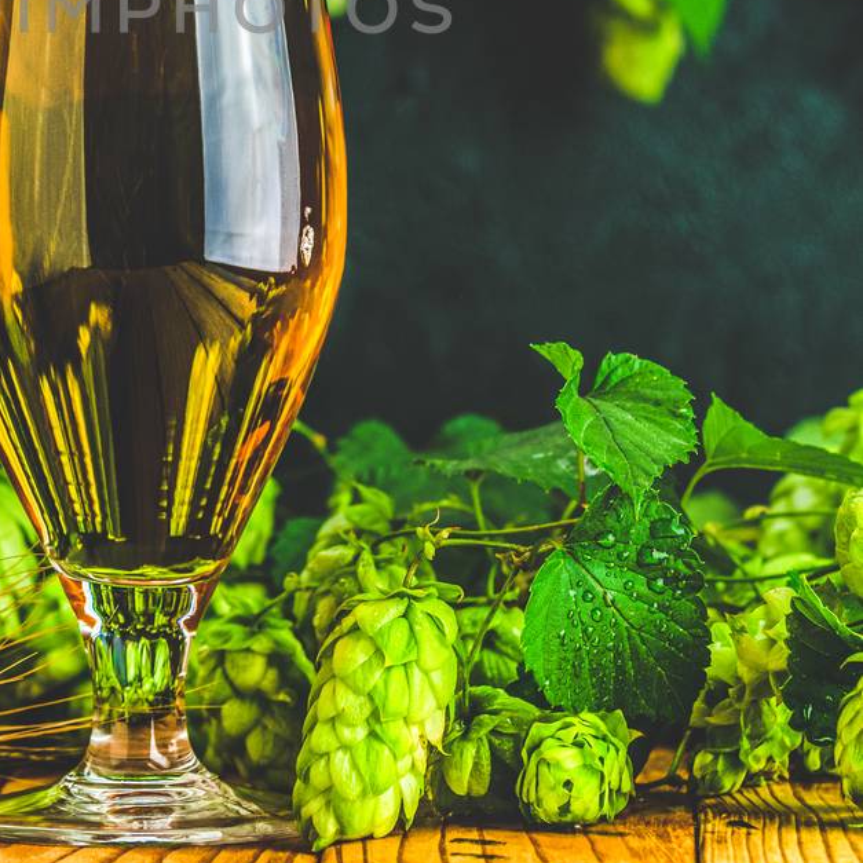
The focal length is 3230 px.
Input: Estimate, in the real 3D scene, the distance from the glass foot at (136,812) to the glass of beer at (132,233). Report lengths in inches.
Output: Close to 4.2 in.
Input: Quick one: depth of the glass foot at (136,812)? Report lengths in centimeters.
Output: Somewhere near 58.7 cm.
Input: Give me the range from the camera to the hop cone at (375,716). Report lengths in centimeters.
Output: 57.2 cm.
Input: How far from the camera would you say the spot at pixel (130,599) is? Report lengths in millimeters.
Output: The spot at pixel (130,599) sits about 602 mm away.
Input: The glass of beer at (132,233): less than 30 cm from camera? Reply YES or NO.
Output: NO
